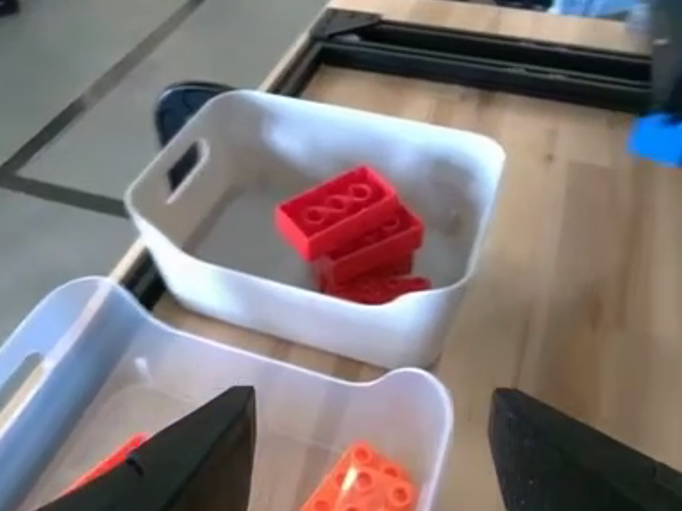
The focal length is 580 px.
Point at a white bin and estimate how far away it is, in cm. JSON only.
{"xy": [275, 142], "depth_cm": 41.1}
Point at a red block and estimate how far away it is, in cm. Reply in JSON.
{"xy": [347, 206], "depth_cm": 33.2}
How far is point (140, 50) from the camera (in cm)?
243.3
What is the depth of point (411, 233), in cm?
34.7
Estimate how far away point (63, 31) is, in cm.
256.0
